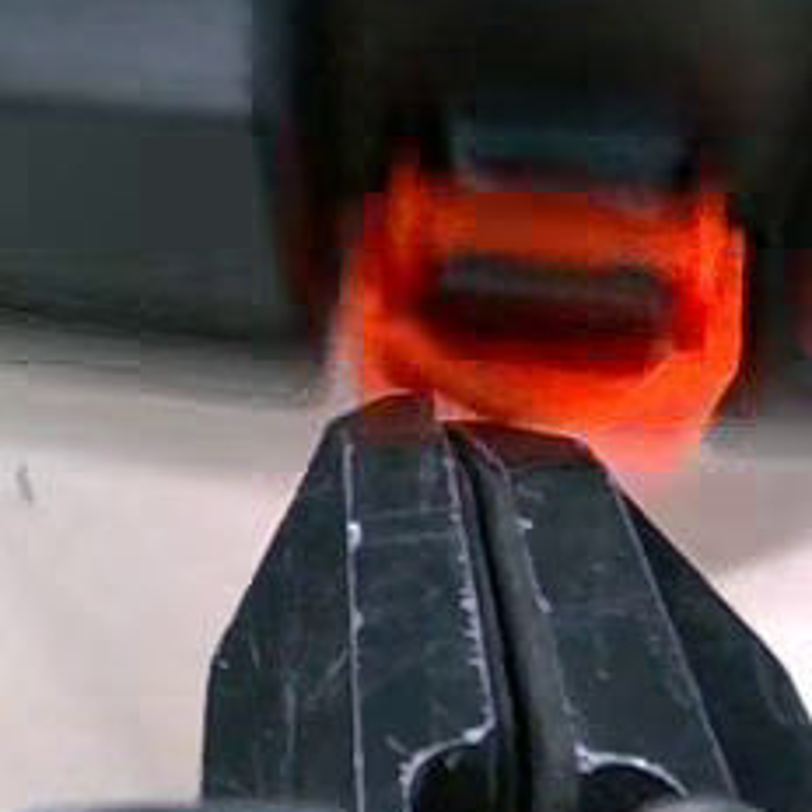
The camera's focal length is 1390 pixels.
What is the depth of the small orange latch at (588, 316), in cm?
9.8
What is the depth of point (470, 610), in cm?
6.9
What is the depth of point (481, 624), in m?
0.068
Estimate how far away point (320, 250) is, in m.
0.095
